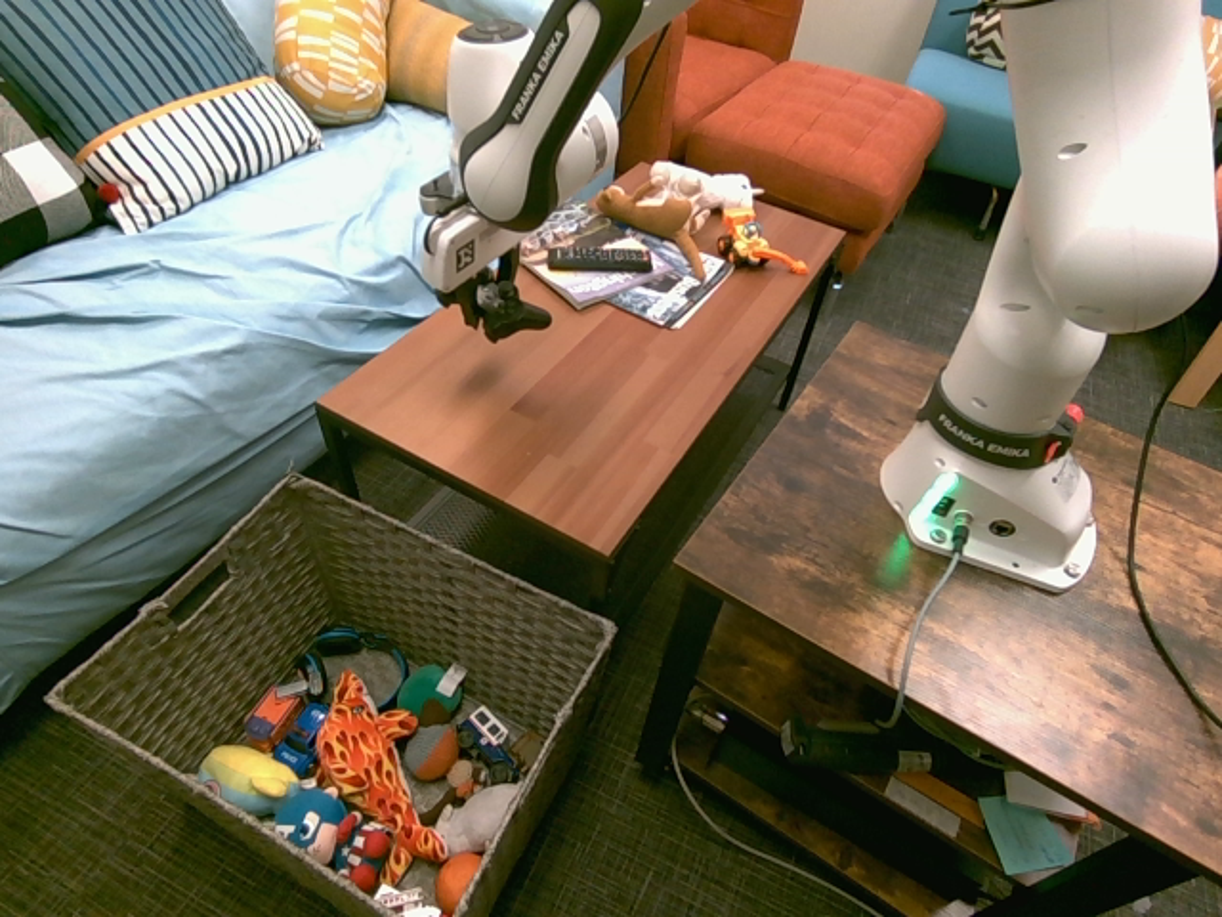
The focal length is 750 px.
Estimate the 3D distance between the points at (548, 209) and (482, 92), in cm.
14.0
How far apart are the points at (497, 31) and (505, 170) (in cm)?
14.4
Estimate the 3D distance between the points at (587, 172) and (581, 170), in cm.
2.0
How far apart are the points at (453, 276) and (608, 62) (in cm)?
31.1
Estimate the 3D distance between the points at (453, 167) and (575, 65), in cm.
23.2
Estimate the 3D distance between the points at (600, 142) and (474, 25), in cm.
15.8
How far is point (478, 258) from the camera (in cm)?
84.4
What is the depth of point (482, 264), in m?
0.856
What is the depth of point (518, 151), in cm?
64.3
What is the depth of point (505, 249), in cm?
88.2
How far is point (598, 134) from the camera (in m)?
0.702
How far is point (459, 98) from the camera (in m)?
0.714
